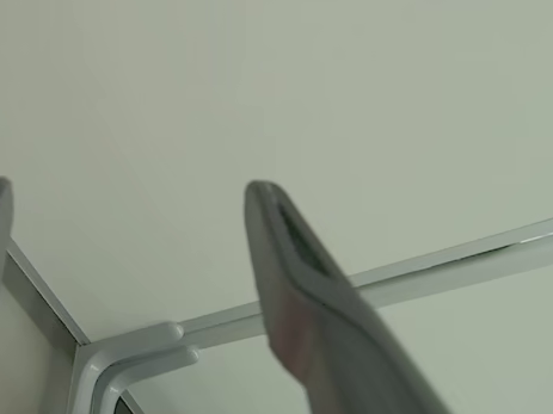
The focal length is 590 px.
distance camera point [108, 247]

Around 32.4 in.

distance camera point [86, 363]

Around 36.1 in.

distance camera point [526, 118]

Around 31.0 in.

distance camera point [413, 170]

Around 32.0 in.

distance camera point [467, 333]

Around 40.2 in.

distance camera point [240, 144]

Around 29.6 in.

